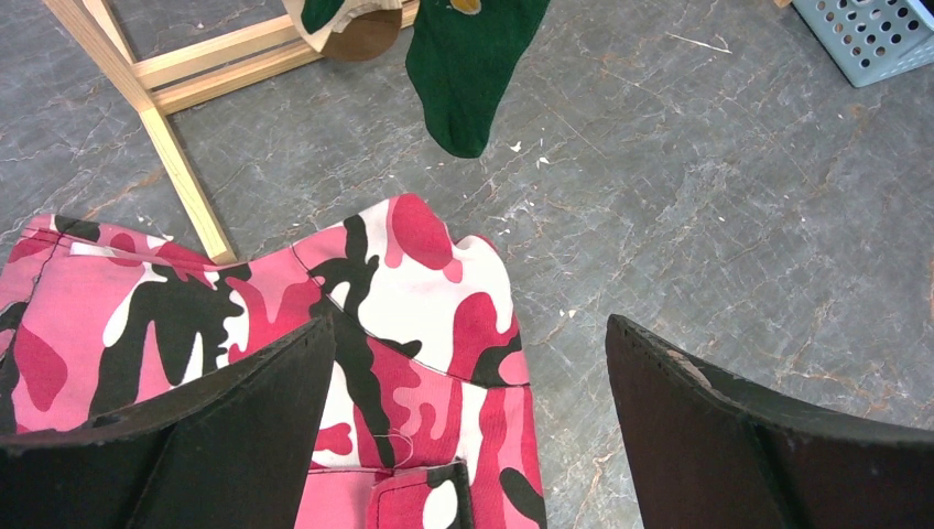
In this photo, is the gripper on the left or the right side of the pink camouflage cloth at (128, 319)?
right

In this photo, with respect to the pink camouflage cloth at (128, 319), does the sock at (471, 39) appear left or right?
right

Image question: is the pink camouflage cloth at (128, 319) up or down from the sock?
down

